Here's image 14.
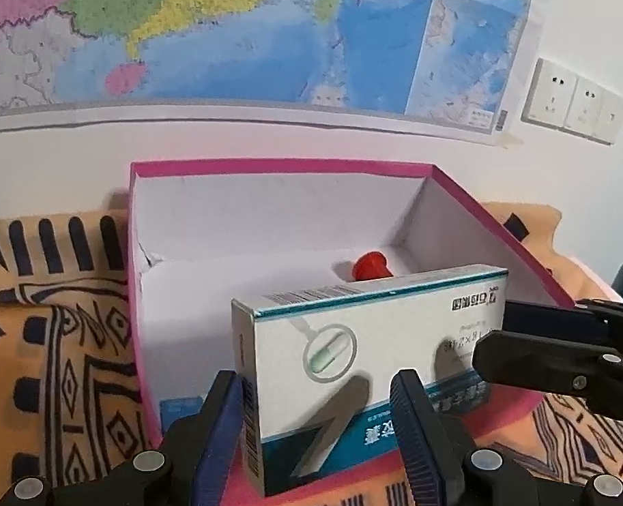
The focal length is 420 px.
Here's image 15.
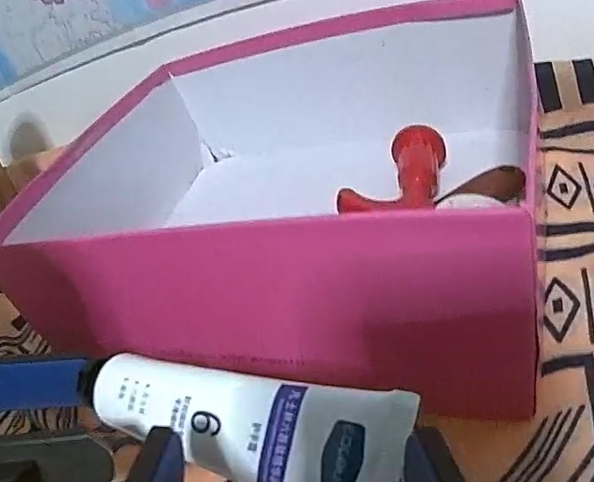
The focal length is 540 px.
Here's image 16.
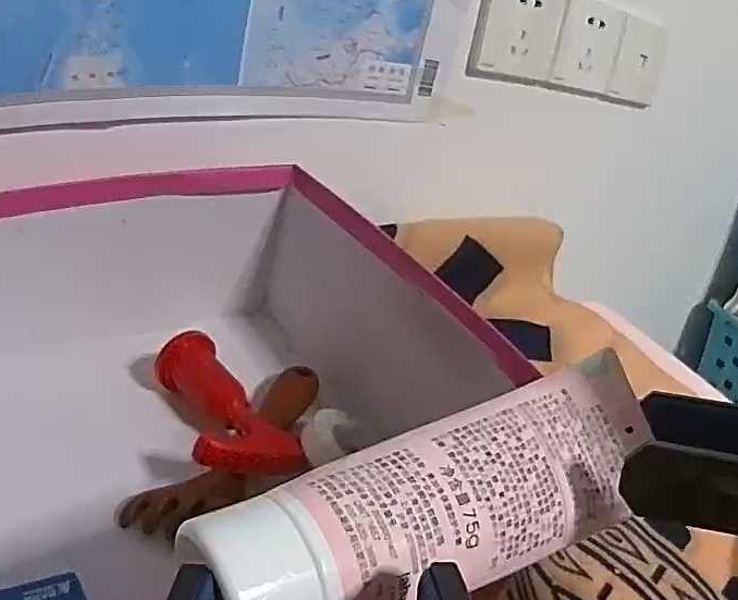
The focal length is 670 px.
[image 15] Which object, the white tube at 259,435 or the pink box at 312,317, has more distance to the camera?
My answer is the pink box.
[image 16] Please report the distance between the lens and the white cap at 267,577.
4.3 in.
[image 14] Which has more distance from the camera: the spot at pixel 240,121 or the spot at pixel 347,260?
The spot at pixel 347,260, I'd say.
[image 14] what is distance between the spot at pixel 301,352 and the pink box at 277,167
Somewhere around 10.3 in.
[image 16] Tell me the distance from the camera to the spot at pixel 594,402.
Somewhere near 6.8 in.
